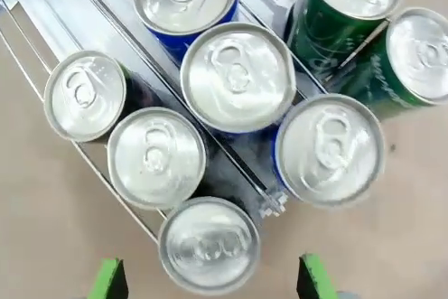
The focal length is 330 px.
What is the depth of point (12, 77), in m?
0.303
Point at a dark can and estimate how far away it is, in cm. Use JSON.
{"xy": [210, 245], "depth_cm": 16.2}
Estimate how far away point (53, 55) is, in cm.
29.6
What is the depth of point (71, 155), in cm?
29.8
